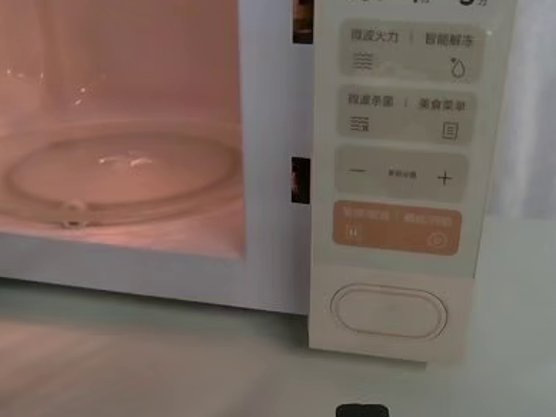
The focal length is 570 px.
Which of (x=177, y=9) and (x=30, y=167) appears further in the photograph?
(x=177, y=9)

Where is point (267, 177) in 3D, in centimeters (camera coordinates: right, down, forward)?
(-0.4, -1.4, 27.0)

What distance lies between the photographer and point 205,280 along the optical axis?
325 mm

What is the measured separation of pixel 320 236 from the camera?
0.267 metres

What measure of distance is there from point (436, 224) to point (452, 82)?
0.211 ft

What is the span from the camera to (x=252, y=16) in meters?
0.238

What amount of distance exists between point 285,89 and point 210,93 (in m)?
0.352

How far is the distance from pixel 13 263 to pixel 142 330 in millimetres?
93

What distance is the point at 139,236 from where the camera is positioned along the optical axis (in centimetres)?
34.7

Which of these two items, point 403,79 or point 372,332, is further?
point 372,332

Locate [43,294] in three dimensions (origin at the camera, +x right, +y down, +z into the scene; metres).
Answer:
(-0.147, 0.055, 0.370)

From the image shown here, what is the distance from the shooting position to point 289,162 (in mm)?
266

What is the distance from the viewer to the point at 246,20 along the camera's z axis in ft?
0.784

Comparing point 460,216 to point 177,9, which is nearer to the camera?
point 460,216

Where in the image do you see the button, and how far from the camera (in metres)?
(388, 312), 0.274 metres

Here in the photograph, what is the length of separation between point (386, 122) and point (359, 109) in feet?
0.042

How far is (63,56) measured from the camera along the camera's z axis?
1.923ft

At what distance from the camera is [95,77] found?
603mm
